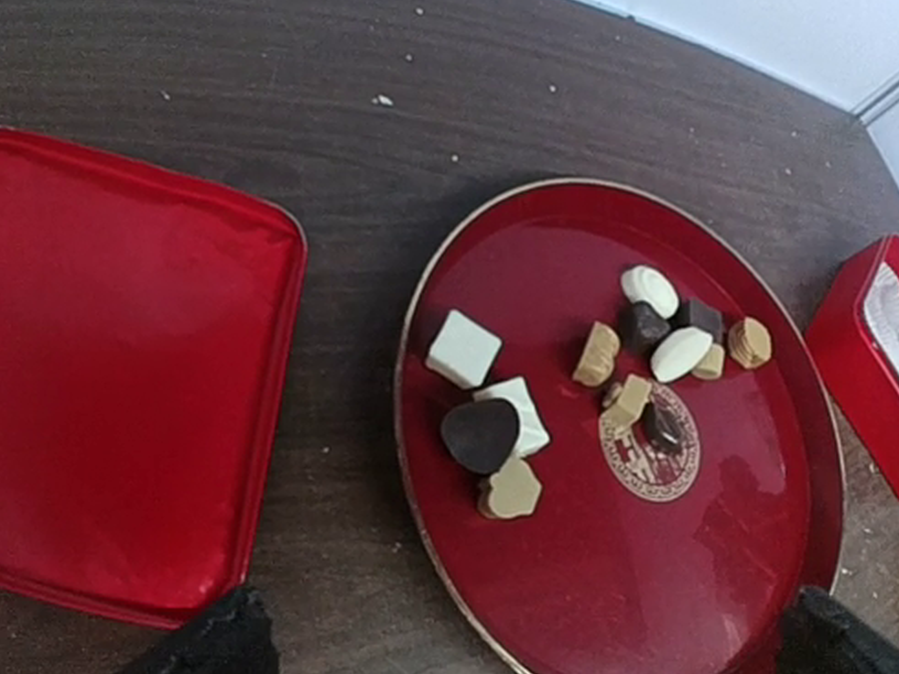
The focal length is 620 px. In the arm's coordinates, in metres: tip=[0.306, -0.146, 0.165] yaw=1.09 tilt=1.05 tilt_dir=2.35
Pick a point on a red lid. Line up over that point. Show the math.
Red lid: pixel (108, 297)
Spot straight below the gripper: (337, 632)
Error right in the picture ≈ -0.119 m
Error up in the picture ≈ 0.115 m
Picture right, in the arm's axes = (cos(yaw), sin(yaw)) = (cos(1.09), sin(1.09)) = (0.462, 0.887)
Picture up, in the arm's axes = (-sin(yaw), cos(yaw)) = (-0.887, 0.462)
Move = error right × picture right + error up × picture up = -0.119 × (0.462, 0.887) + 0.115 × (-0.887, 0.462) = (-0.157, -0.052) m
New position = tip + move = (0.306, -0.146) + (-0.157, -0.052) = (0.149, -0.198) m
Length of the move = √((-0.157)² + (-0.052)²) = 0.165 m
Lined up before moving (within 0.02 m)? 0.165 ≥ 0.02, so no
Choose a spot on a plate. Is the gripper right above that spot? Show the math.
Plate: pixel (634, 599)
Spot straight below the gripper: (337, 632)
Error right in the picture ≈ 0.142 m
Error up in the picture ≈ 0.022 m
Picture right, in the arm's axes = (cos(yaw), sin(yaw)) = (cos(1.09), sin(1.09)) = (0.462, 0.887)
Picture up, in the arm's axes = (-sin(yaw), cos(yaw)) = (-0.887, 0.462)
Move = error right × picture right + error up × picture up = 0.142 × (0.462, 0.887) + 0.022 × (-0.887, 0.462) = (0.046, 0.136) m
New position = tip + move = (0.306, -0.146) + (0.046, 0.136) = (0.352, -0.010) m
Length of the move = √(0.046² + 0.136²) = 0.144 m
Lined up (within 0.02 m)? 0.144 ≥ 0.02, so no
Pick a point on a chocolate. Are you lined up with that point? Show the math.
Chocolate: pixel (478, 431)
Spot straight below the gripper: (337, 632)
Error right in the picture ≈ 0.046 m
Error up in the picture ≈ 0.087 m
Picture right, in the arm's axes = (cos(yaw), sin(yaw)) = (cos(1.09), sin(1.09)) = (0.462, 0.887)
Picture up, in the arm's axes = (-sin(yaw), cos(yaw)) = (-0.887, 0.462)
Move = error right × picture right + error up × picture up = 0.046 × (0.462, 0.887) + 0.087 × (-0.887, 0.462) = (-0.056, 0.081) m
New position = tip + move = (0.306, -0.146) + (-0.056, 0.081) = (0.250, -0.065) m
Length of the move = √((-0.056)² + 0.081²) = 0.098 m
Lined up (within 0.02 m)? 0.098 ≥ 0.02, so no
